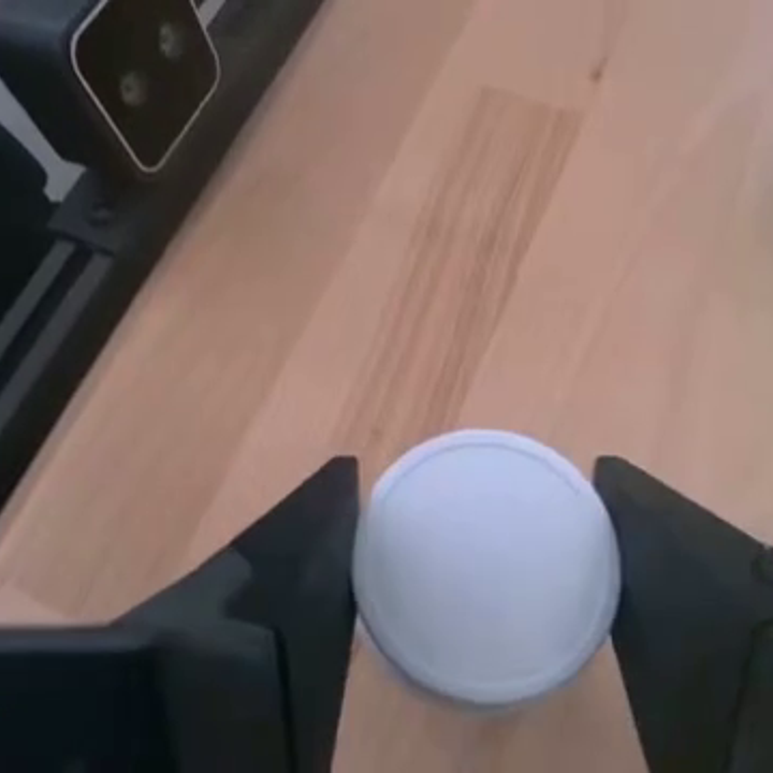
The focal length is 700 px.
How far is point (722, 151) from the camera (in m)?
0.20
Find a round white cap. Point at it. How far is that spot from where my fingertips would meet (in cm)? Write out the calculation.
Where the fingertips would meet: at (471, 507), depth ≈ 10.9 cm
Round white cap: at (484, 550), depth ≈ 9.3 cm
Forward = object depth - fingertip depth = 9.3 - 10.9 = -1.6 cm
Right of the fingertips ≈ 0.0 cm
Down from the fingertips ≈ 0.3 cm
Total distance = sqrt(forward^2 + right^2 + down^2) = sqrt((-1.6)^2 + 0.0^2 + 0.3^2) = 1.6 cm
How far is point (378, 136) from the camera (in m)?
0.21
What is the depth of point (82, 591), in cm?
16.5
